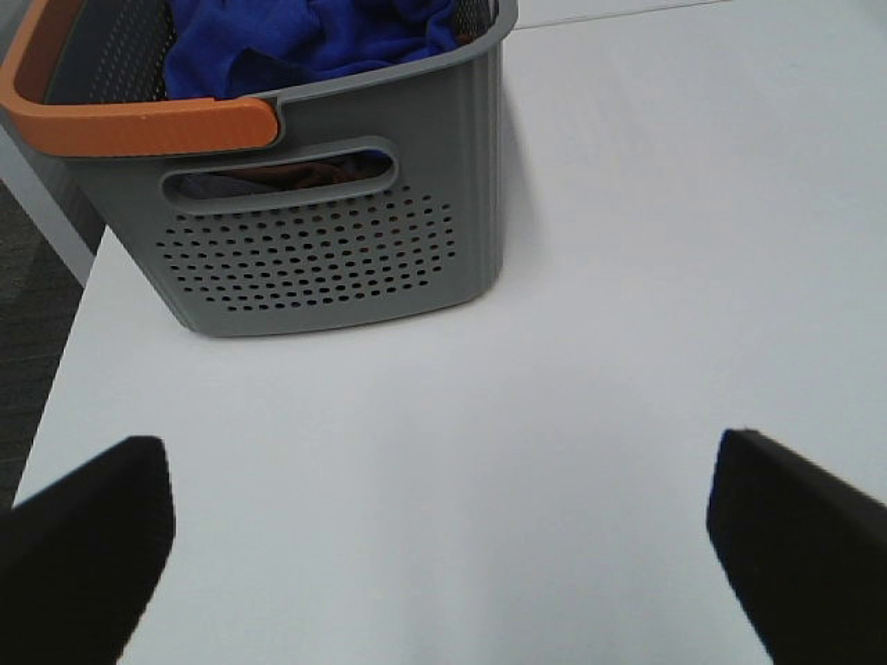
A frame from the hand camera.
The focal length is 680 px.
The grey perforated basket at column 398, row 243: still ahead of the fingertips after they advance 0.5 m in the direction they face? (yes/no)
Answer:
No.
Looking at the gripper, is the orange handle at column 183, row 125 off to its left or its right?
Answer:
Left.
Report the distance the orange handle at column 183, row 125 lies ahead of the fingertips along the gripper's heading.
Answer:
217 mm.
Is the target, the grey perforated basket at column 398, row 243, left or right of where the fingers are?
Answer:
Left.
